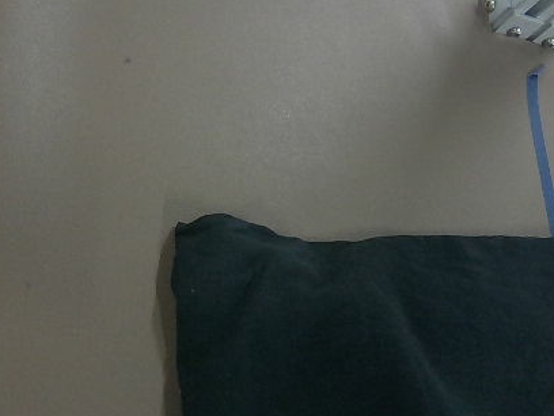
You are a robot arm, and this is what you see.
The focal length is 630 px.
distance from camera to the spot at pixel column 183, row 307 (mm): 292
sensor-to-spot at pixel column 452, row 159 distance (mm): 393
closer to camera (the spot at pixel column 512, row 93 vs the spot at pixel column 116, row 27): spot at pixel column 116, row 27
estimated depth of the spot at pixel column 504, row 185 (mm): 403
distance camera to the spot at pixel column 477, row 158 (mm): 402
